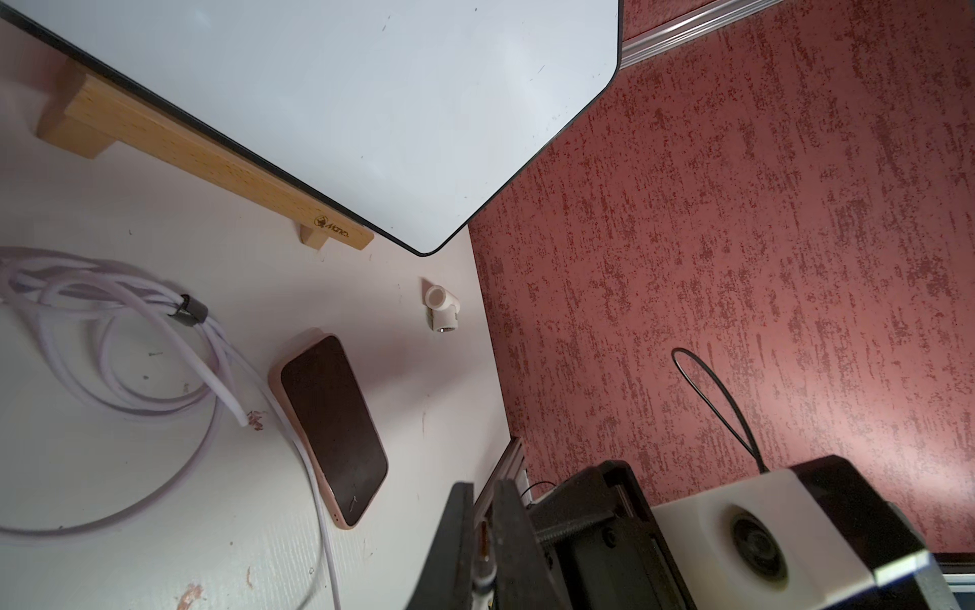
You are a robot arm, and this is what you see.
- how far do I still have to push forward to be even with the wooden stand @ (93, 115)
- Along the tool axis, the wooden stand @ (93, 115) sits beyond the tool tip by 0.109 meters.
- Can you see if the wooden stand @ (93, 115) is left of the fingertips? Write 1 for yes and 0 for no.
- 1
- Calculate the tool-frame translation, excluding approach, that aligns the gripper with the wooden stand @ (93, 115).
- The alignment correction needed for the wooden stand @ (93, 115) in the tool frame is 0.175 meters to the left and 0.089 meters up.
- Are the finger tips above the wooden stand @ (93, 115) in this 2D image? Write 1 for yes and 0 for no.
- 0.
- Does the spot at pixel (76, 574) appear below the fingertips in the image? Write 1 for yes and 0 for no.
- 1.
